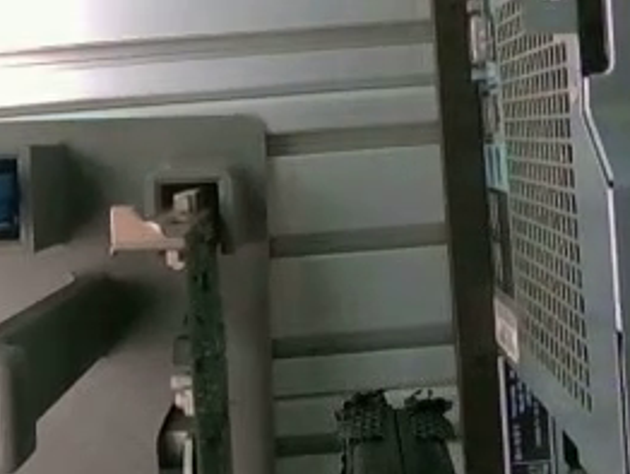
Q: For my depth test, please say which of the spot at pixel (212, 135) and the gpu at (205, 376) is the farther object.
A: the spot at pixel (212, 135)
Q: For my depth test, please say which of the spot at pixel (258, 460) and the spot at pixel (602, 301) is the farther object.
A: the spot at pixel (258, 460)
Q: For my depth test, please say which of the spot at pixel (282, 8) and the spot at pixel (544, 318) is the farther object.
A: the spot at pixel (282, 8)
